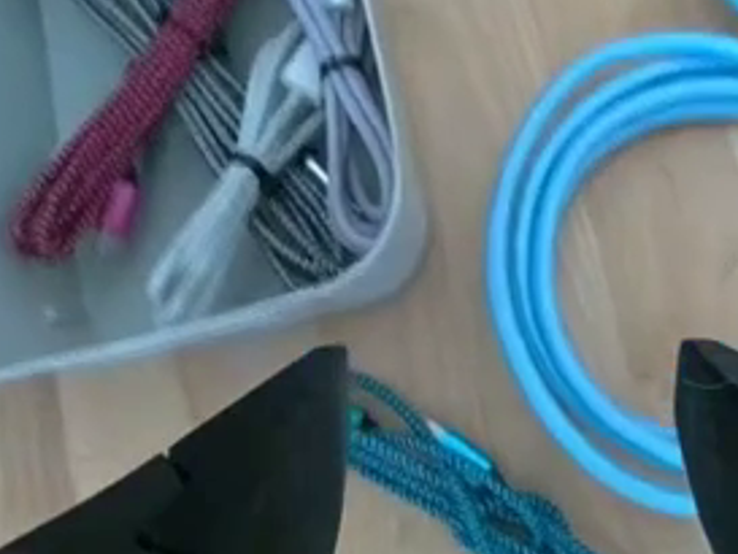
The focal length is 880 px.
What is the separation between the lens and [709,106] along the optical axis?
256mm

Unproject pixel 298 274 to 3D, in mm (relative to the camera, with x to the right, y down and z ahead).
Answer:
(-21, -1, 274)

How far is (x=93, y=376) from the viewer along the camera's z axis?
0.31 m

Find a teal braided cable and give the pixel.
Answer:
(533,541)

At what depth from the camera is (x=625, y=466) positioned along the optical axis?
0.26m

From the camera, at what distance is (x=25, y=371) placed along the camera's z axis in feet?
0.73

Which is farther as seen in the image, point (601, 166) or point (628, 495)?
point (601, 166)

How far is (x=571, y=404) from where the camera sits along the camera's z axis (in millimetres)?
247

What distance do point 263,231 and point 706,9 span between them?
6.21 inches

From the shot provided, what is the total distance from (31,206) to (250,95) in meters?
0.08

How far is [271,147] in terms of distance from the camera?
10.66 inches

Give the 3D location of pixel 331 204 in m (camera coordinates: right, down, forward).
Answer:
(-0.011, -0.022, 0.266)

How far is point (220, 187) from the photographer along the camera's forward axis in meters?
0.27

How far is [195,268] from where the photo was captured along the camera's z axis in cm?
25.7

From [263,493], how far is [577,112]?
0.689 feet

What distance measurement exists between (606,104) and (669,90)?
19mm

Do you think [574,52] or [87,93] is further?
[87,93]

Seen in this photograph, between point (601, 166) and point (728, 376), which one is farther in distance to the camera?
point (601, 166)
